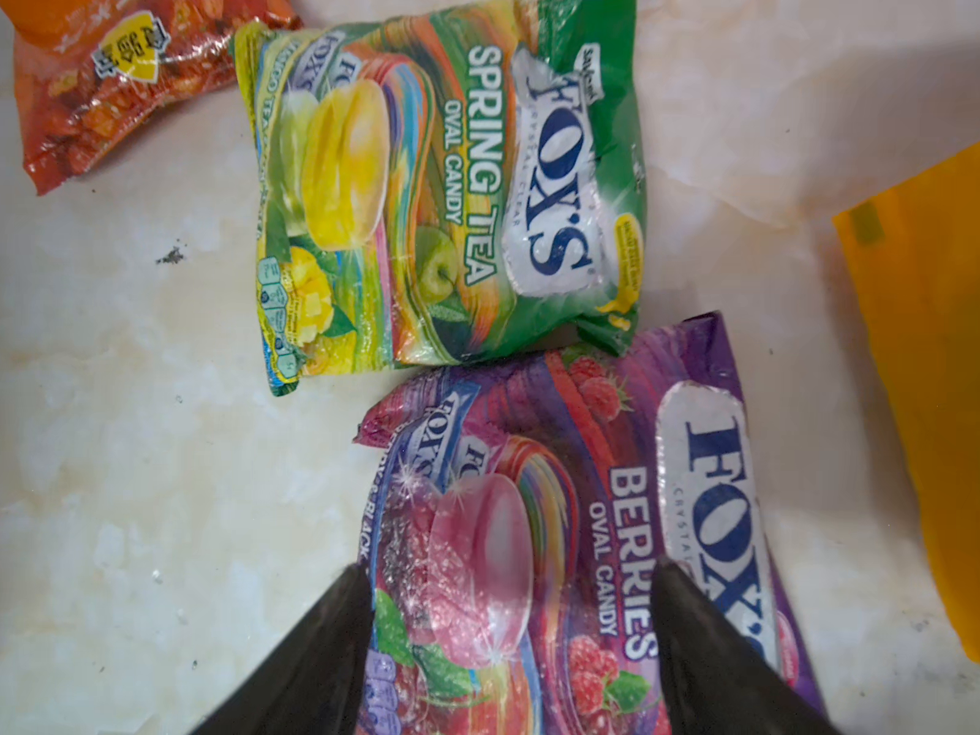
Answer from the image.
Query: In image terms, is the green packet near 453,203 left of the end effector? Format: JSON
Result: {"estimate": true}
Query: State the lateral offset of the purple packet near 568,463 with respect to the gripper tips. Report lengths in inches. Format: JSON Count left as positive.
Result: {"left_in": -0.7}
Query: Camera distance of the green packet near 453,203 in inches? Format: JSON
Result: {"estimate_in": 5.1}
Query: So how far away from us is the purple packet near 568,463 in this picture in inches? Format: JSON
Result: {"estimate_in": 4.8}
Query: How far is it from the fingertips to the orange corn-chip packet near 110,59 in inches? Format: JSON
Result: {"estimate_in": 9.4}
